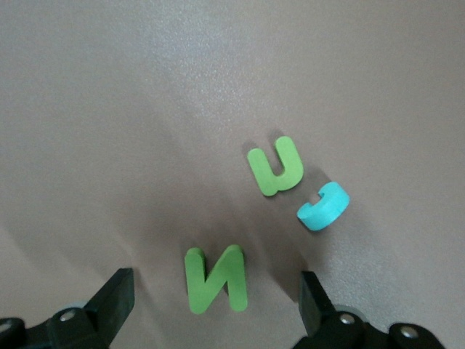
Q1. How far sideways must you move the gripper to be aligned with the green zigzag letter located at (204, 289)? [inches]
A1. 0.2 left

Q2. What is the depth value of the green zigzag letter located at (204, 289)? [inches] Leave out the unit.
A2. 5.6

